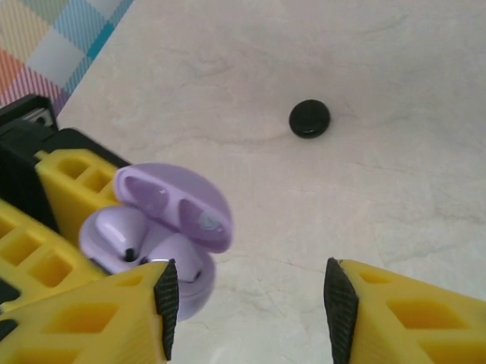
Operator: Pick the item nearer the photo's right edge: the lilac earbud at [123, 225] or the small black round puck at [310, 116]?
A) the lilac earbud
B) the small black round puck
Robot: B
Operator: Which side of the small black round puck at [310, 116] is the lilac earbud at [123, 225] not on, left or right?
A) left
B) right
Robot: B
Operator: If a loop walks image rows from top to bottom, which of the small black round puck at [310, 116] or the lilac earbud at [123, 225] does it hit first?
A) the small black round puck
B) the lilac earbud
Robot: A
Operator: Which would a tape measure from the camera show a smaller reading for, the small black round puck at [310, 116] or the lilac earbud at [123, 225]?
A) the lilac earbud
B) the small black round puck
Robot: A
